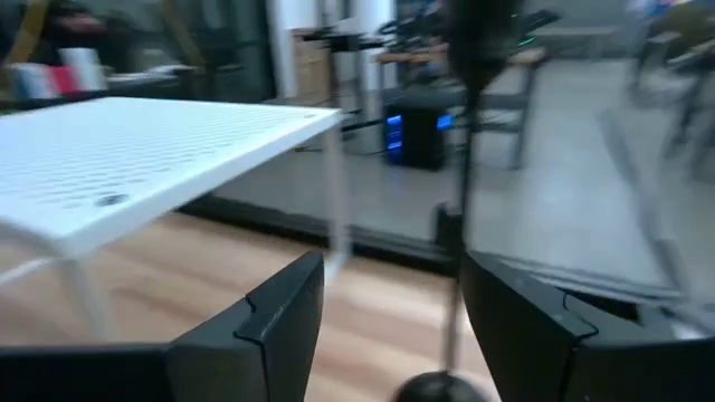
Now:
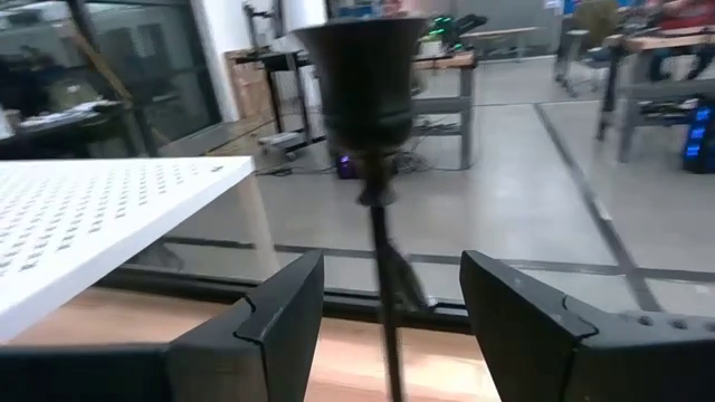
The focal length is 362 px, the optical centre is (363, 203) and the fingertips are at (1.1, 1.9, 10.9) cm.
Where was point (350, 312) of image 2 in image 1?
[401, 259]
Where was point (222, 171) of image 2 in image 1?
[314, 118]
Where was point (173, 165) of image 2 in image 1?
[269, 111]
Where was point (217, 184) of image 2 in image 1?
[308, 127]
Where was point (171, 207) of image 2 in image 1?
[266, 142]
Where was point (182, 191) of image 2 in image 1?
[277, 130]
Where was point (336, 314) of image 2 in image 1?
[389, 258]
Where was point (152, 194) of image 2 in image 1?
[248, 132]
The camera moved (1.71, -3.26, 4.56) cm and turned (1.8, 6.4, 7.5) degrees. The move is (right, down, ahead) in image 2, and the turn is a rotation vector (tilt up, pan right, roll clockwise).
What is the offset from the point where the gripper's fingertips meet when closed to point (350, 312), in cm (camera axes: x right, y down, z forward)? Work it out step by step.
Same point in image 1: (401, 259)
Lens distortion: small
Without the rotation = (401, 259) rotated by (-1.8, -6.4, -7.5) degrees = (368, 267)
Parallax in y = 267 − 312 = -45 px
Pixels from centre = 267 − 203 = 64 px
Depth = (focal length × move down − pixels from centre × move ahead) / parallax = (362 × (-3.26) − 64 × 4.56) / (-45) = (-1180.12 − 291.84) / (-45) = -1471.96 / (-45) = 32.7 cm
Right of the camera = (x − centre x) × depth / focal length = (350 − 363) × 32.7 / 362 = -1.2 cm
Down from the camera = (y − centre y) × depth / focal length = (312 − 203) × 32.7 / 362 = 9.8 cm
Offset = (right, down, depth) − fingertips = (-1.2, 9.8, 32.7) − (1.1, 1.9, 10.9) = (-2.3, 7.9, 21.8) cm
Would the fingertips close on that exact spot? no
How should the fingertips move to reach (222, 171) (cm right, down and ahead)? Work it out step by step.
Same point in image 1: (314, 118)
Lens distortion: small
Without the rotation = (314, 118) rotated by (-1.8, -6.4, -7.5) degrees = (262, 138)
Parallax in x = 262 − 222 = 40 px
Pixels from centre = 262 − 363 = -101 px
Depth = (focal length × move right − pixels from centre × move ahead) / parallax = (362 × 1.71 − (-101) × 4.56) / 40 = (619.02 − (-460.56)) / 40 = 1079.58 / 40 = 27.0 cm
Right of the camera = (x − centre x) × depth / focal length = (222 − 363) × 27.0 / 362 = -10.5 cm
Down from the camera = (y − centre y) × depth / focal length = (171 − 203) × 27.0 / 362 = -2.4 cm
Offset = (right, down, depth) − fingertips = (-10.5, -2.4, 27.0) − (1.1, 1.9, 10.9) = (-11.6, -4.3, 16.1) cm
Would the fingertips close on that exact spot? no
